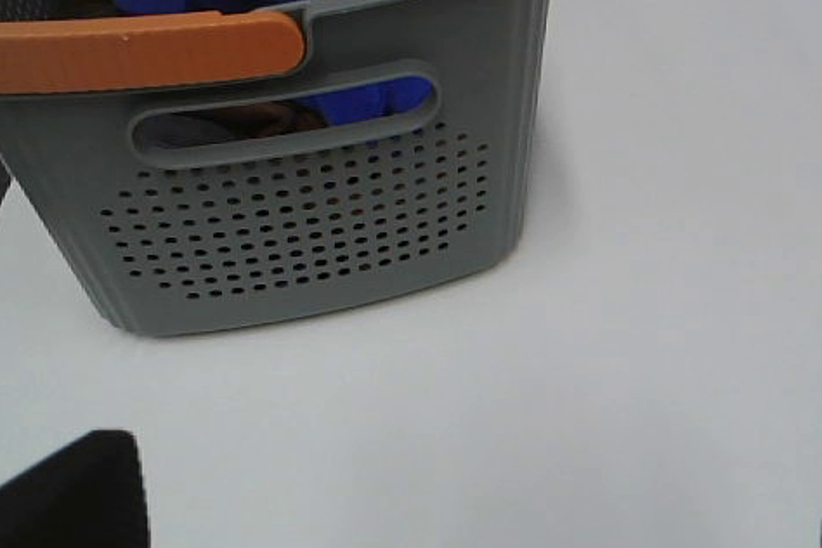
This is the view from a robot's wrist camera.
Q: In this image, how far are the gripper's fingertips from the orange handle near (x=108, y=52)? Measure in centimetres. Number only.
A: 23.7
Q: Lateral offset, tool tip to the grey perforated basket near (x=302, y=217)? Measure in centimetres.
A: 7.9 left
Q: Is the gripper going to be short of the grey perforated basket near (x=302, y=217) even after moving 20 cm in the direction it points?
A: Yes.
